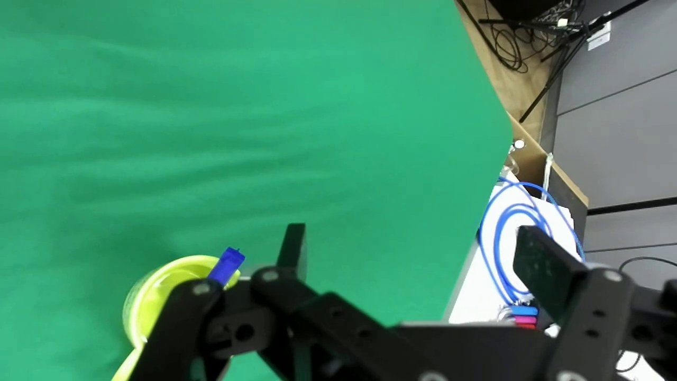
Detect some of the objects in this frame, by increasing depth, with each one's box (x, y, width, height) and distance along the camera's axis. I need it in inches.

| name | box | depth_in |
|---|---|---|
| yellow cup | [113, 255, 127, 126] | 10.8 |
| white paper | [449, 187, 130, 137] | 24.5 |
| blue marker | [510, 305, 28, 11] | 26.2 |
| cardboard box | [508, 113, 81, 94] | 55.6 |
| gray cabinet | [553, 72, 124, 136] | 77.3 |
| gray cabinet | [557, 0, 120, 115] | 85.0 |
| black tripod | [478, 0, 171, 123] | 99.9 |

